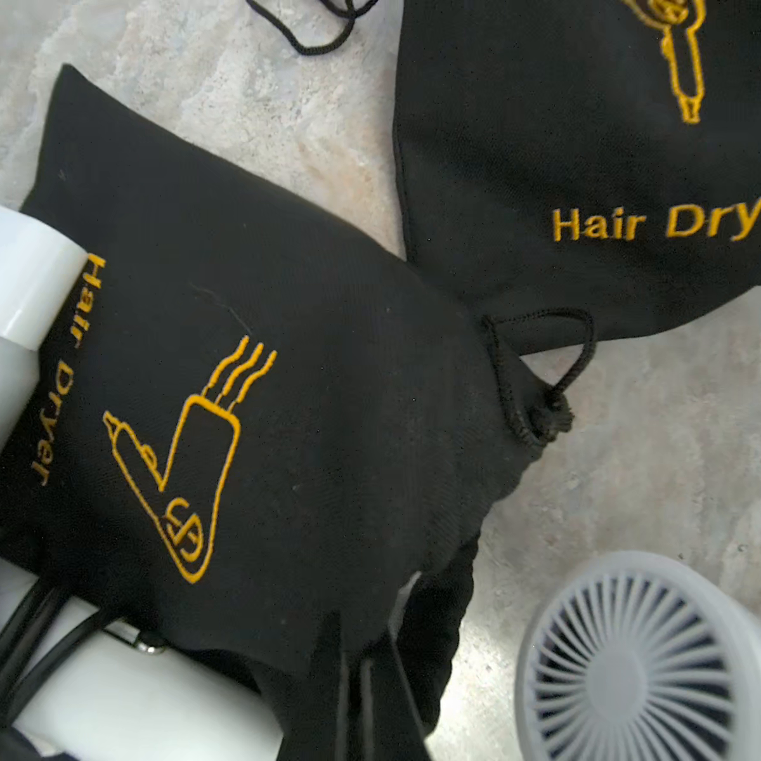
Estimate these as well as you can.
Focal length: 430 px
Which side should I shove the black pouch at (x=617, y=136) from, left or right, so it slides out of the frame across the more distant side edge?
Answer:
Right
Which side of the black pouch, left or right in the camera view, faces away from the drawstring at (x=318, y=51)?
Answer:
Right
